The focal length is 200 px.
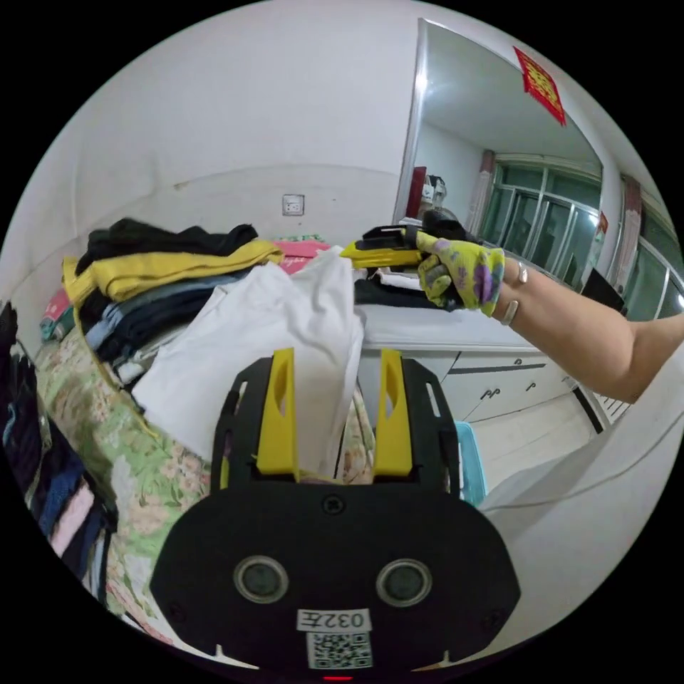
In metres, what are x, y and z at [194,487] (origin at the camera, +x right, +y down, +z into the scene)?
(-0.231, 0.214, 0.213)

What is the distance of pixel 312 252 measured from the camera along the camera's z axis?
31.55 inches

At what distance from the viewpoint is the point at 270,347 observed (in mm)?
230

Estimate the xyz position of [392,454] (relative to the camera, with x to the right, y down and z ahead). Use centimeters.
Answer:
(1.8, 3.8, 6.5)

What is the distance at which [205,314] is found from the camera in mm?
278

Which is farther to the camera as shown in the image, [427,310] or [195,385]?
[427,310]

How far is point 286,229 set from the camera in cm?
80.6

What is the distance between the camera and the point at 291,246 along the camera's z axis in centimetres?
79.8

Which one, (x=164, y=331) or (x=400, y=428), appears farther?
(x=164, y=331)

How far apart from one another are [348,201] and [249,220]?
45.9cm

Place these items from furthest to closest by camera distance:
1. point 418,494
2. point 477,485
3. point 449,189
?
point 449,189, point 477,485, point 418,494

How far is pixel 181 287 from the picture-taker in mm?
240

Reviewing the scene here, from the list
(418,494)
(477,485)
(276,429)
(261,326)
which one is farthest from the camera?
(477,485)

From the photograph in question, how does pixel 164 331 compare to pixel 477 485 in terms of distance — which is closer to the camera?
pixel 164 331

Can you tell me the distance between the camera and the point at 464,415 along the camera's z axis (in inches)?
41.35

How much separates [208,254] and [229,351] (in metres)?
0.207

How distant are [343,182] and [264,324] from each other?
2.631 feet

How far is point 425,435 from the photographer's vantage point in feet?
0.232

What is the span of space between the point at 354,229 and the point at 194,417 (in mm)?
935

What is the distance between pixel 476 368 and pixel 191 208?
4.858 ft

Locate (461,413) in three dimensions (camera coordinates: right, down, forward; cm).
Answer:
(68.6, 37.6, 102.6)

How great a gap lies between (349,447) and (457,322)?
631mm

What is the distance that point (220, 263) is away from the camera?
289 millimetres
